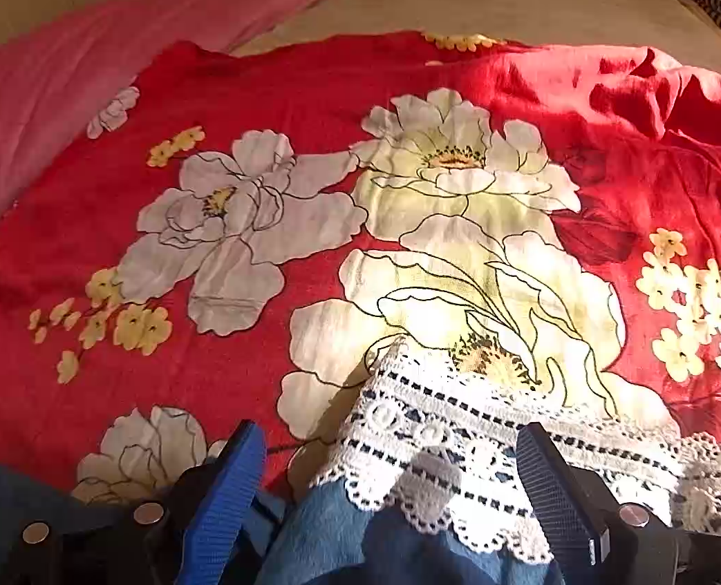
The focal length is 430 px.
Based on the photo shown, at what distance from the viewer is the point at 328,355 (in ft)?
0.60

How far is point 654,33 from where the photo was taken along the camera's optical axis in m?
0.49

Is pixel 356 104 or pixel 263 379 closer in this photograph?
pixel 263 379

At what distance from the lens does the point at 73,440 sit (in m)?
0.18

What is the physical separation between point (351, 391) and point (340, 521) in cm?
6.2

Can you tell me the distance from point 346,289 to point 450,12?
603mm

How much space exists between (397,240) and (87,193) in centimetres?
27.5

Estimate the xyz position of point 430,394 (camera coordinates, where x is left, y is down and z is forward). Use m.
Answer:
(-0.026, 0.038, 0.152)

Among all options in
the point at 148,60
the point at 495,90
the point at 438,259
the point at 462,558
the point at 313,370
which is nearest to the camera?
the point at 462,558

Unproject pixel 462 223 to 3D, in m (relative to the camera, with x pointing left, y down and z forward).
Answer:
(-0.054, -0.037, 0.221)

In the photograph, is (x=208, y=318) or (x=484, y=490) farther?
(x=208, y=318)

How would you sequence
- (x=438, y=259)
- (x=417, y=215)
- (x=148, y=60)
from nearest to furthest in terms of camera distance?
(x=438, y=259)
(x=417, y=215)
(x=148, y=60)

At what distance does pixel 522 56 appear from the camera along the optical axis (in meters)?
0.28

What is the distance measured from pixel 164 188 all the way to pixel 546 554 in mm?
315

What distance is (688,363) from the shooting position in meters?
0.15

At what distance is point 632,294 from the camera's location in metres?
0.18

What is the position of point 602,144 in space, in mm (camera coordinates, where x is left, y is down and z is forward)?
(-171, -110, 257)

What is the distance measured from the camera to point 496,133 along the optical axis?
26.9cm

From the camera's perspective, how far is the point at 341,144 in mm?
277

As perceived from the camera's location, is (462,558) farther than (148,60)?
No

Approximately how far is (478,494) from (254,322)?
127 millimetres

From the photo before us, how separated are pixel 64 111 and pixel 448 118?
18.90 inches

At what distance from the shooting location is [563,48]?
279mm
